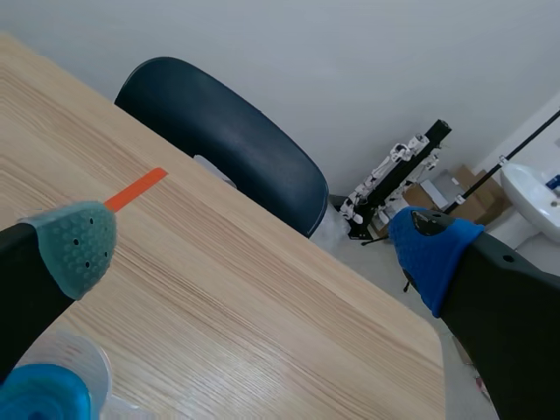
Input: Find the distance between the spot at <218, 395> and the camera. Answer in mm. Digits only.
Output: 341
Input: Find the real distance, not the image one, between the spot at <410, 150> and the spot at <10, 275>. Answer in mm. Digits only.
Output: 1660
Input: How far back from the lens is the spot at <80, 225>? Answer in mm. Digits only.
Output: 90
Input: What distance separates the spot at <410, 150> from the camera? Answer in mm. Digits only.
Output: 1578
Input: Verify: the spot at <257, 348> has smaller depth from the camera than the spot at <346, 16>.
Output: Yes.
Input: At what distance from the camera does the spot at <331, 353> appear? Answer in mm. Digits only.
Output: 442
